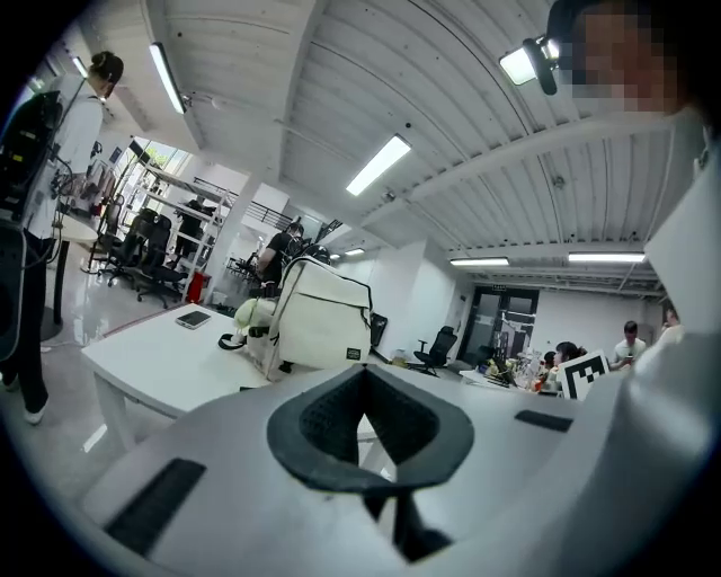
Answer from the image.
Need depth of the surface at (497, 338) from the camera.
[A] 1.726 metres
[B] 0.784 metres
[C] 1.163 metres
[C] 1.163 metres
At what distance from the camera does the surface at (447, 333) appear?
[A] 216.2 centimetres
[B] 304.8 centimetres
[B] 304.8 centimetres
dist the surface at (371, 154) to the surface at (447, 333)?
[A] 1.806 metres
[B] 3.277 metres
[B] 3.277 metres
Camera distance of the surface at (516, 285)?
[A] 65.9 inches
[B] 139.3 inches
[B] 139.3 inches
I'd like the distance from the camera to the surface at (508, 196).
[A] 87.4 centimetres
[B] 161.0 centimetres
[B] 161.0 centimetres
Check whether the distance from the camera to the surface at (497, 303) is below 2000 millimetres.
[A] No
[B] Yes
[A] No
